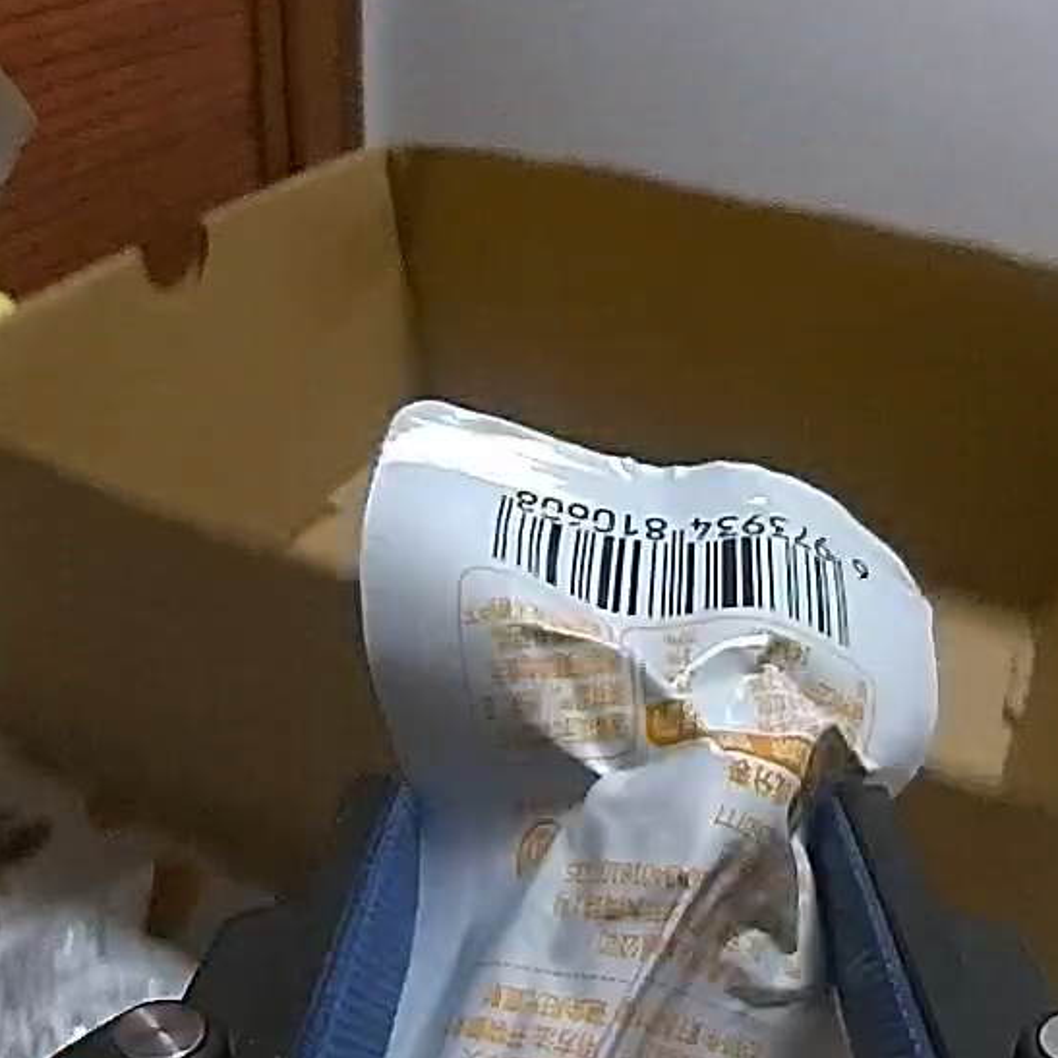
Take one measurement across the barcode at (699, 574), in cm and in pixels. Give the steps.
True span: about 4.2 cm
Edge pixels: (496, 547), (845, 595)
Apparent span = sqrt((845 - 496)^2 + (595 - 547)^2) = 352 px
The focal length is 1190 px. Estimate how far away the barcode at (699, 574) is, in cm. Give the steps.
Depth = focal length * true span / apparent span = 1190 * 4.2 / 352 = 14.2 cm
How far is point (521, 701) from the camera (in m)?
0.118
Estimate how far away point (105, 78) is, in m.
1.052
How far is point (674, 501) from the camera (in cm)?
14.4
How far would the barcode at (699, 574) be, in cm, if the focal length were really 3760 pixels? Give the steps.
Depth = focal length * true span / apparent span = 3760 * 4.2 / 352 = 44.9 cm
